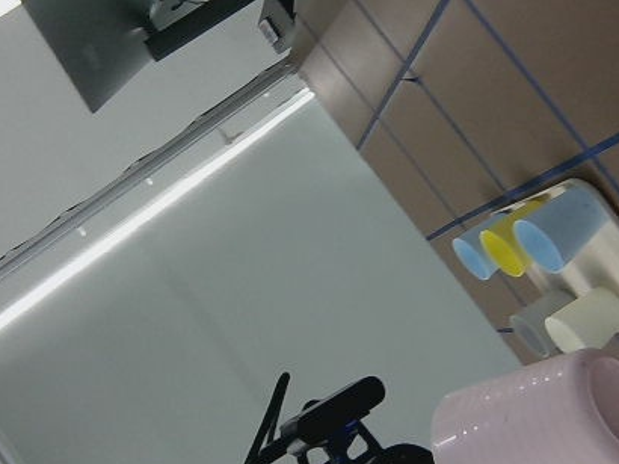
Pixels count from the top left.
Planning a pinch grasp: is the IKEA cup seen at column 559, row 228 narrower than the 1.2 inches finger gap?
1. No 2. Yes
1. No
Give the true size of the IKEA cup seen at column 559, row 228 along its longest axis.
1. 2.6 inches 2. 3.9 inches
2. 3.9 inches
i need the depth for the IKEA cup seen at column 559, row 228
1. 30.9 inches 2. 187.5 inches 3. 56.4 inches 4. 102.8 inches
1. 30.9 inches
